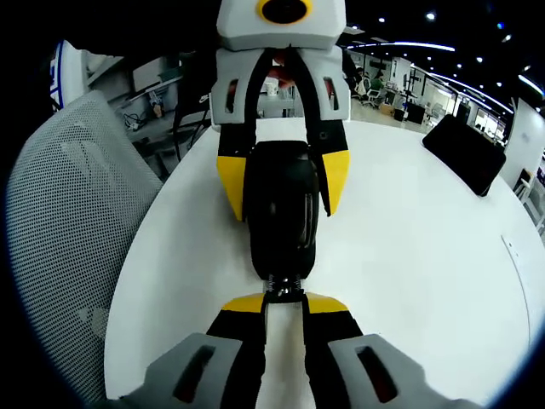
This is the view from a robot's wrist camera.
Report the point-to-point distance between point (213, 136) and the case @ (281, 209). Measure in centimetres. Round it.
34
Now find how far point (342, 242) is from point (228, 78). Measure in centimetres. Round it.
16
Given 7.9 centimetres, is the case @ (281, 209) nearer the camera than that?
no
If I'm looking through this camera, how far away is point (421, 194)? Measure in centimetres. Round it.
21
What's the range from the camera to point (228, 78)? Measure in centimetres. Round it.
10
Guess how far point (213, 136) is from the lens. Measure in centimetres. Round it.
36
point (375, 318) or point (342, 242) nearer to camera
point (375, 318)
